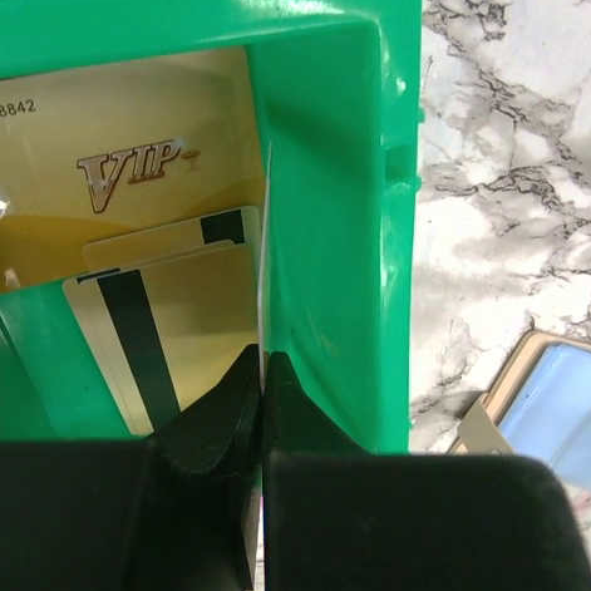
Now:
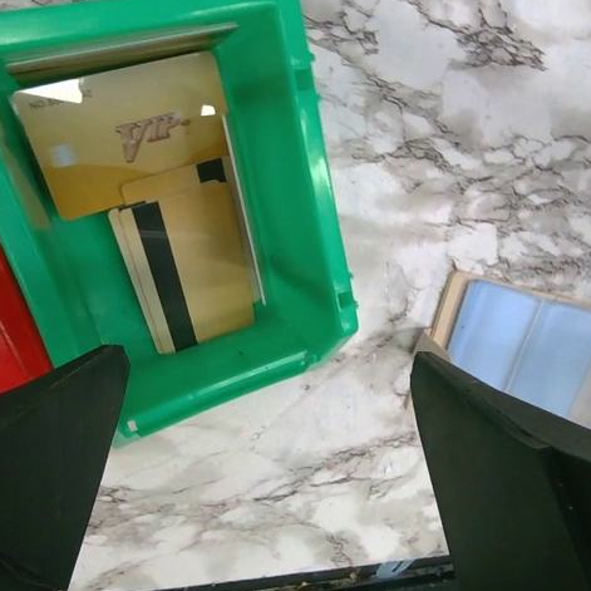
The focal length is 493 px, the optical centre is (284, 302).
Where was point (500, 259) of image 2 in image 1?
[589, 315]
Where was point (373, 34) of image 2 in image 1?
[502, 9]
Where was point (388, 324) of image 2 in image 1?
[437, 388]
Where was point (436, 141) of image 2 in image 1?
[551, 169]
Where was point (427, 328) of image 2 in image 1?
[482, 392]
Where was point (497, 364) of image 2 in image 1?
[555, 433]
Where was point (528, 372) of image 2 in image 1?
[587, 439]
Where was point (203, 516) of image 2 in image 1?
hidden
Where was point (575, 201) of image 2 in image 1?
out of view
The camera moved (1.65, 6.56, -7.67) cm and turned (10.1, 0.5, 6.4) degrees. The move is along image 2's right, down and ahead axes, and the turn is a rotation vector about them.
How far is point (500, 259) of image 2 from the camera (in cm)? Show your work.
In image 1: (589, 315)
Lens distortion: small
Corrected for the turn = (589, 315) rotated by (-10.1, -0.5, -6.4) degrees = (592, 368)
Disparity in y = 368 - 259 = 109 px
Pixels from centre = 368 - 302 = 66 px
Depth = (focal length · move down - pixels from centre · move ahead) / disparity = (493 · 6.56 - 66 · (-7.67)) / 109 = (3234.08 - (-506.22)) / 109 = 3740.3 / 109 = 34.3 cm
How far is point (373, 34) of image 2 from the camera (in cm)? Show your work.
In image 1: (502, 9)
Lens distortion: small
Corrected for the turn = (502, 9) rotated by (-10.1, -0.5, -6.4) degrees = (452, 98)
Disparity in x = 452 - 373 = 79 px
Pixels from centre = 452 - 284 = 168 px
Depth = (focal length · move right - pixels from centre · move ahead) / disparity = (493 · 1.65 - 168 · (-7.67)) / 79 = (813.45 - (-1288.56)) / 79 = 2102.01 / 79 = 26.6 cm
